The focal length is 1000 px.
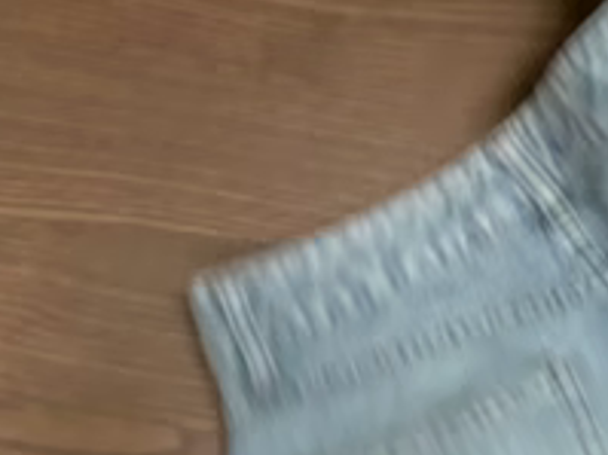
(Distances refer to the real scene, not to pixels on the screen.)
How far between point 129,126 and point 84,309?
0.290 feet

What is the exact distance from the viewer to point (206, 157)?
0.473 meters

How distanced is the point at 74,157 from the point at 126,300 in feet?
0.235

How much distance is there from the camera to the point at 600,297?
0.456 metres

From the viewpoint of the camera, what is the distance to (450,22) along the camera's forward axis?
0.494m

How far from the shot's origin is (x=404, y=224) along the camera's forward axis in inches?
18.29

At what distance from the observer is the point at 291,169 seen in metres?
0.472

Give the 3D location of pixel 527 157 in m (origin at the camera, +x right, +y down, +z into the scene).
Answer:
(0.108, -0.034, 0.474)

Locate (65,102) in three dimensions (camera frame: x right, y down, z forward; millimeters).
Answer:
(-108, -57, 479)

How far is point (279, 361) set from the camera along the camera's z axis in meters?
0.446

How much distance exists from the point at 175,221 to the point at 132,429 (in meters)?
0.095

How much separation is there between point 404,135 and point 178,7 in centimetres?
12.5

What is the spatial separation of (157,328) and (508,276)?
16.2 cm

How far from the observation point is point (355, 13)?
494 mm

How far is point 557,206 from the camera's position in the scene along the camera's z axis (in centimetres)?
46.8

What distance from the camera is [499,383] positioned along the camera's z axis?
0.444 metres

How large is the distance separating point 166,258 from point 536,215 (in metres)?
0.173

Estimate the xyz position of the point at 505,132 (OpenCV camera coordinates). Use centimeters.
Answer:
(9.9, -4.6, 47.8)
